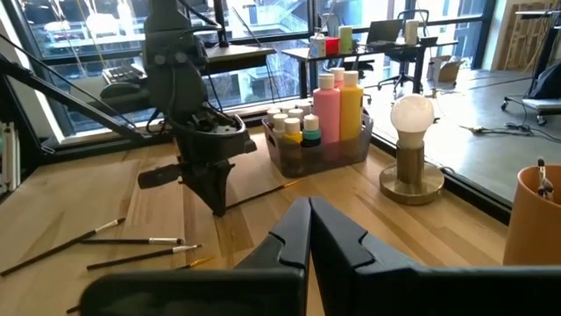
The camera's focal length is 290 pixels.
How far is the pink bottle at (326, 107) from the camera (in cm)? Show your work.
Real size ≈ 12.6 cm
Opposite edges: (326, 74), (326, 143)
Size in pixels = 143 − 74 = 69 px
Depth = focal length × real size ÷ size in pixels = 290 × 12.6 ÷ 69 = 53.0 cm
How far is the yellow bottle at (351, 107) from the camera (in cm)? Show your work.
Real size ≈ 12.5 cm
Opposite edges: (351, 71), (352, 139)
Size in pixels = √((352 − 351)² + (139 − 71)²) = 68 px
Depth = focal length × real size ÷ size in pixels = 290 × 12.5 ÷ 68 = 53.3 cm
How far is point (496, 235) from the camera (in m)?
0.360
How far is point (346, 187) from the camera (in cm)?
48.3
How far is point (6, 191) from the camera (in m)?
0.544
